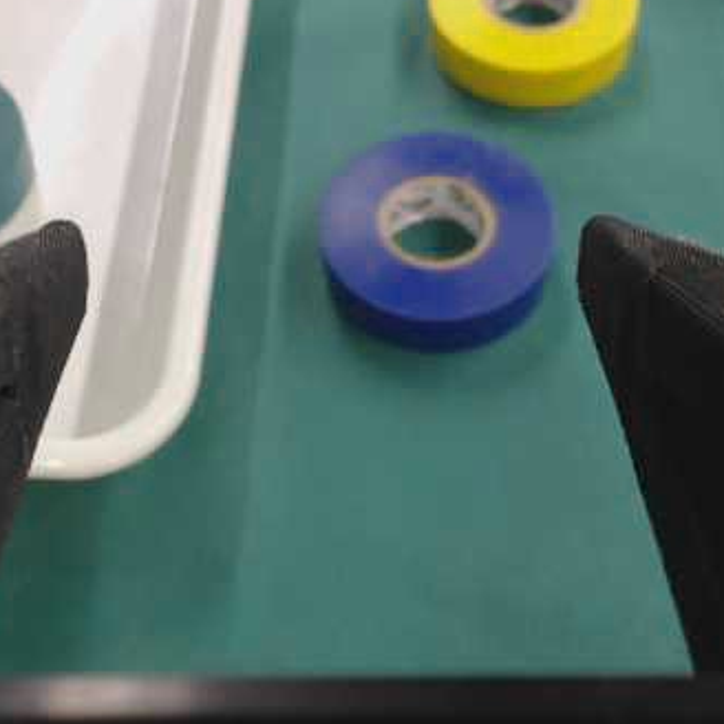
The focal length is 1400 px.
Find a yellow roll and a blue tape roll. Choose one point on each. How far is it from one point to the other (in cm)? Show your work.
Yellow roll: at (535, 7), depth ≈ 52.8 cm
Blue tape roll: at (422, 301), depth ≈ 42.7 cm
Difference across the image ≈ 11.5 cm
Depth difference = 52.8 − 42.7 = 10.1 cm
Distance = √(difference across the image² + depth difference²) = √(11.5² + 10.1²) = 15.3 cm
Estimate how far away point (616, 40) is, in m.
0.492
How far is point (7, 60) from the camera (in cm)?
52.3
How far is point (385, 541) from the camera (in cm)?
39.8
